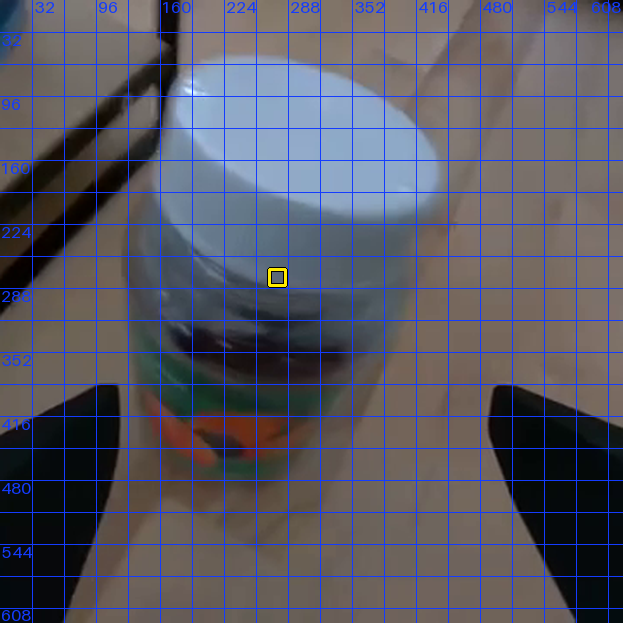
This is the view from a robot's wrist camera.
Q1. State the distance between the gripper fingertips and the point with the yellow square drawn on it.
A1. That's about 1.2 in.

